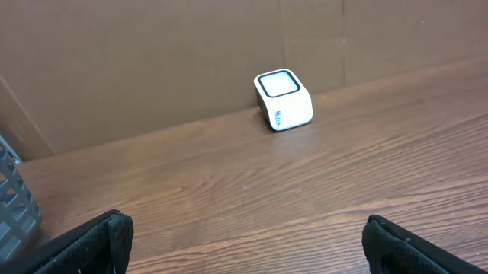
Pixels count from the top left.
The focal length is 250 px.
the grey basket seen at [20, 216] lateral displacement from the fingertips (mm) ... left by 282
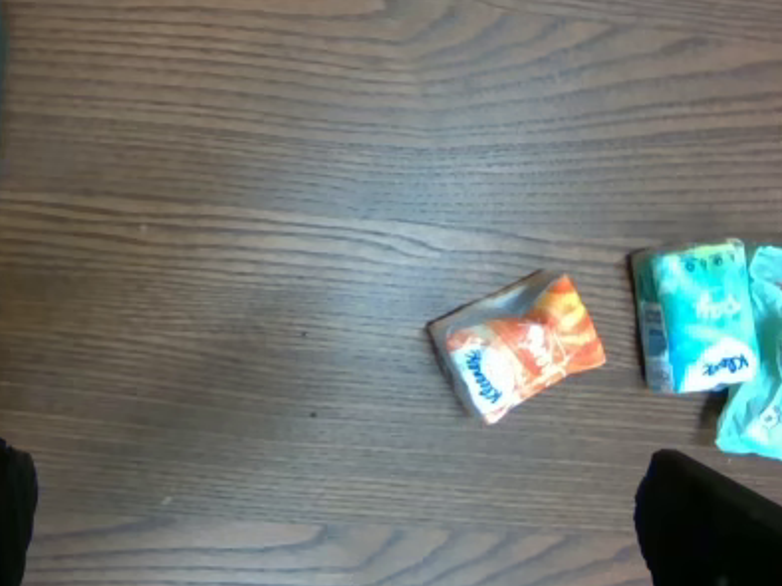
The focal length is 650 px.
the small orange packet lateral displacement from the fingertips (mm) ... right by 90
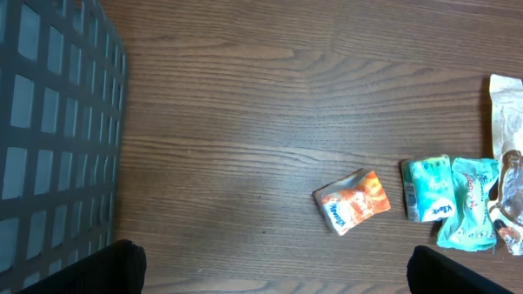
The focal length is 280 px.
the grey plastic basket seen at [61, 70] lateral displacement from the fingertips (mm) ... left by 132
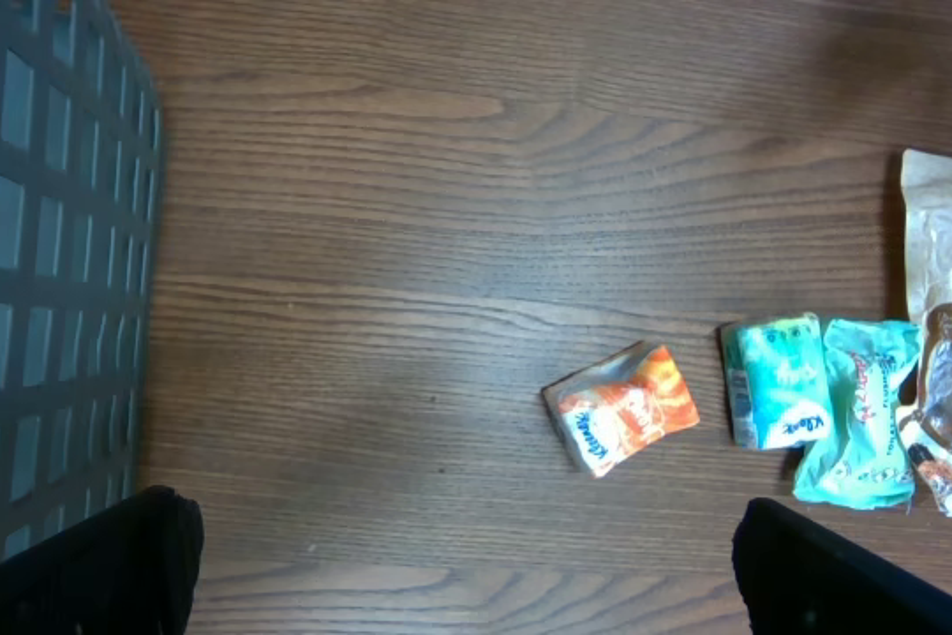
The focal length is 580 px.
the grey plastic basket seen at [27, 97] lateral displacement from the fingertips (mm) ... left by 131
